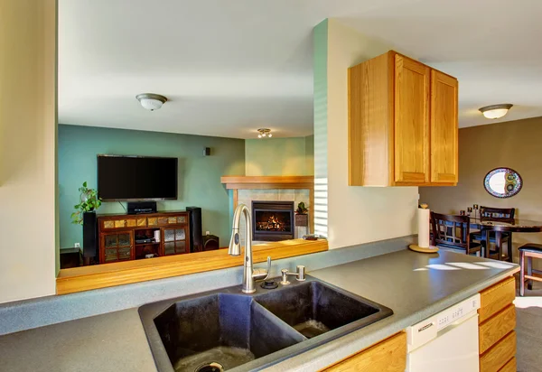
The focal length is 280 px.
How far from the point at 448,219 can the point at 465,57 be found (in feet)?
6.88

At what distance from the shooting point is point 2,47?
0.92 metres

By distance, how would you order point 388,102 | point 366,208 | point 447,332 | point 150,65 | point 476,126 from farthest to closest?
point 476,126, point 150,65, point 366,208, point 388,102, point 447,332

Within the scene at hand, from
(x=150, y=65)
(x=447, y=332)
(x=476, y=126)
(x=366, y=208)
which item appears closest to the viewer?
(x=447, y=332)

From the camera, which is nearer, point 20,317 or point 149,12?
point 20,317

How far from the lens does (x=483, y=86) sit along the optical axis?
2973mm

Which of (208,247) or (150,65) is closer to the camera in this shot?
(150,65)

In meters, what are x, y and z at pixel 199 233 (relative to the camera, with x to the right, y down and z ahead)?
(-1.34, 0.89, 5.27)

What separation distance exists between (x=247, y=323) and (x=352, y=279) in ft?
1.93

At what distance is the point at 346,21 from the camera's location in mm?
1747

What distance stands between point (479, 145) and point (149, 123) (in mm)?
5797

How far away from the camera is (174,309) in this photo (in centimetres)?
115

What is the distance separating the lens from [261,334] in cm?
112

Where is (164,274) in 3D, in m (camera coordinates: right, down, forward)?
(-0.45, 0.37, 1.20)

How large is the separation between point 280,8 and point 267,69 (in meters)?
0.90

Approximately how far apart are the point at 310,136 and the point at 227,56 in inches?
150

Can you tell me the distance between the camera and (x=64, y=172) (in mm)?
4637

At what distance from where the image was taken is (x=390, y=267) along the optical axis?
165 centimetres

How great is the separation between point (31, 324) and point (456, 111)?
8.24 ft

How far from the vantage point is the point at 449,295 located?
4.12 ft

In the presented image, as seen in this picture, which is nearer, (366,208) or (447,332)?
(447,332)

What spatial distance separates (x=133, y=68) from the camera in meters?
2.46

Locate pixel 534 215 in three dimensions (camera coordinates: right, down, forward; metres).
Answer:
(4.14, 0.46, 4.43)
